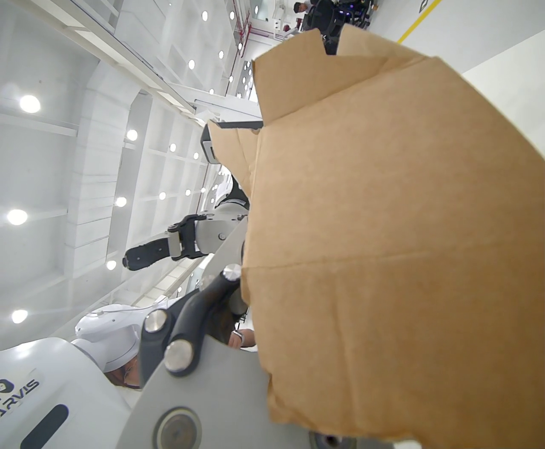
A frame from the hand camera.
how far away is the spot at (191, 152) from the camera in this shot
=> It's roughly 6.47 m from the lens.
What's the depth of the spot at (114, 237) in this frame?
=> That's 4.75 m.
What's the distance from my viewpoint to the spot at (63, 25)?
=> Depth: 2.56 m.
What is the distance between the camera and the spot at (439, 22)?
=> Roughly 1.35 m from the viewpoint.
How far does the camera sit from the spot at (223, 294)?
=> Roughly 0.08 m.
The spot at (114, 237) from the spot at (126, 119), distance?
=> It comes to 2.73 m.
Checking: how far is the spot at (223, 294) from the spot at (143, 233)?
=> Roughly 6.40 m.
Work out whether the spot at (126, 119) or the spot at (143, 233) is the more distant one.
=> I think the spot at (143, 233).
